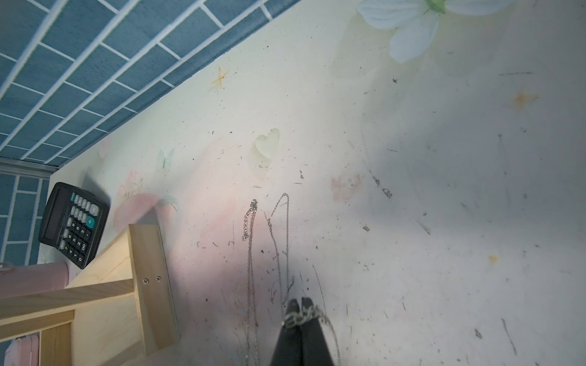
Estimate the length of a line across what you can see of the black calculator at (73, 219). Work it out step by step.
Actual size ≈ 12.2 cm
Opposite edges: (62, 253), (84, 190)
Apparent size = √((84 − 62)² + (253 − 190)²) = 67 px
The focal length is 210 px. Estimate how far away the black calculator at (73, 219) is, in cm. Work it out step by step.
Depth = focal length × actual size / apparent size = 210 × 12.2 / 67 = 38.2 cm
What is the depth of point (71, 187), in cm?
41.1
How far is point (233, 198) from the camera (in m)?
0.25
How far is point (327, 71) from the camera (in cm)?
21.6
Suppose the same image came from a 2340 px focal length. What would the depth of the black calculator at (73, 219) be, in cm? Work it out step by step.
Depth = focal length × actual size / apparent size = 2340 × 12.2 / 67 = 426.1 cm
